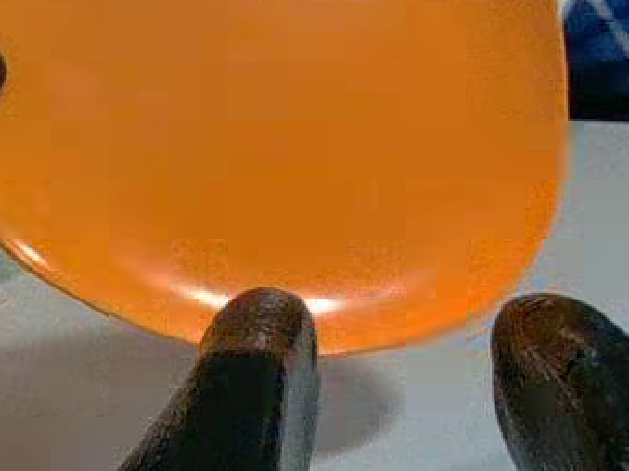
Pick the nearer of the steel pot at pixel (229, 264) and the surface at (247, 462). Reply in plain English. I don't see the steel pot anywhere in the frame.
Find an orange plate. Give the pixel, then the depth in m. (255, 63), 0.264 m
